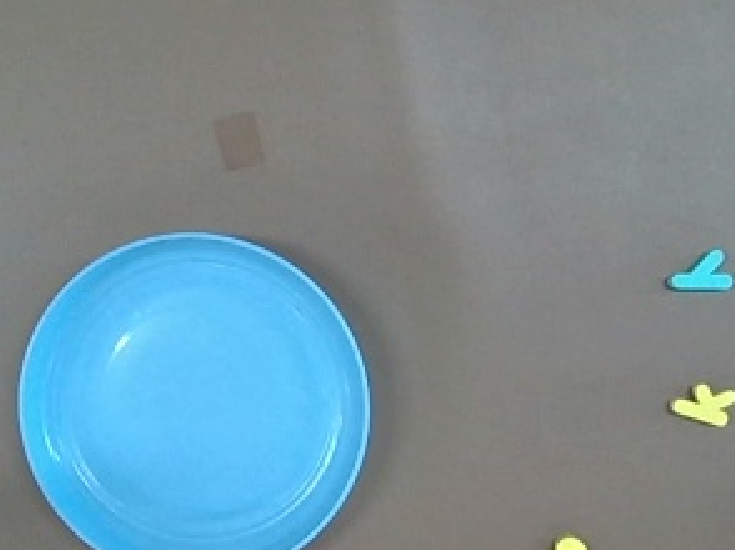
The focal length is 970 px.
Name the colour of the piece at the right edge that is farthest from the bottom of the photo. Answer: Turquoise
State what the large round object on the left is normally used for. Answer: Serving or holding food
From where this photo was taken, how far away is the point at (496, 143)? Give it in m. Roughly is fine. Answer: about 0.56 meters
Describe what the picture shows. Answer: A round, empty blue plate sits on a greyish-brown surface, with a turquoise letter-like piece and yellow pieces near the right and bottom edges.
